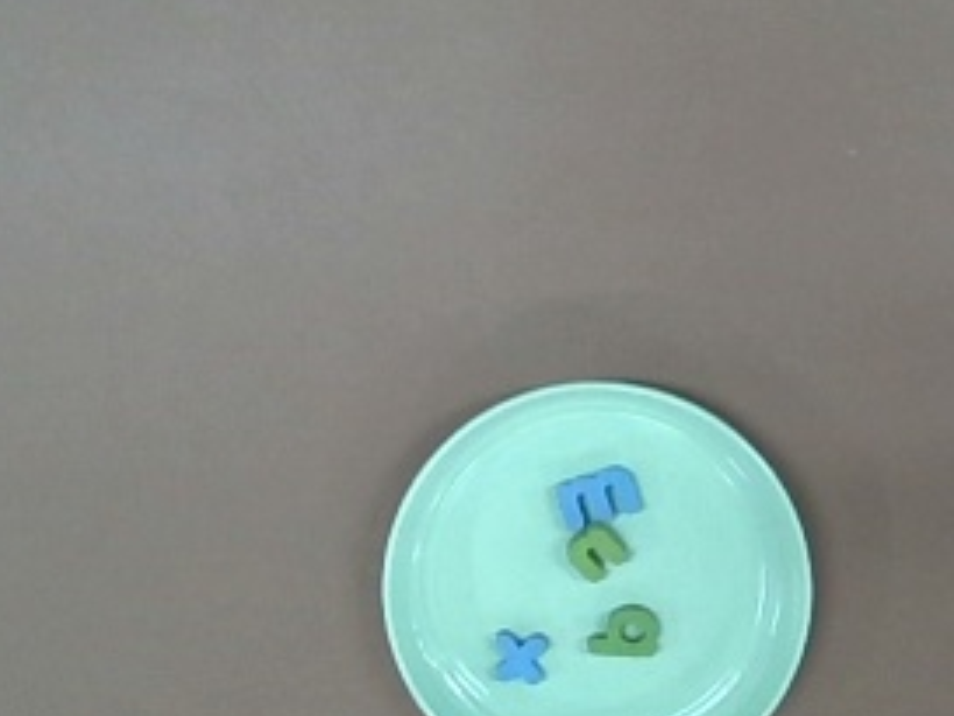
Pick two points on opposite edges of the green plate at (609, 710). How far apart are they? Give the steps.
Real size ≈ 19.8 cm
Edge pixels: (386, 592), (808, 592)
Size in the image = 808 - 386 = 422 px
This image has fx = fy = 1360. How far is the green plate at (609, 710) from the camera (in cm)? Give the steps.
Distance from the camera = focal length · real size / size in the image = 1360 · 19.8 / 422 = 63.8 cm
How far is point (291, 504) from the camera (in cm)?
65.4
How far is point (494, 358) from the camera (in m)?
0.647
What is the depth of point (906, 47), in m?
0.631
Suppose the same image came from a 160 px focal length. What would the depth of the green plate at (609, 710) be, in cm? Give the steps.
Distance from the camera = focal length · real size / size in the image = 160 · 19.8 / 422 = 7.5 cm
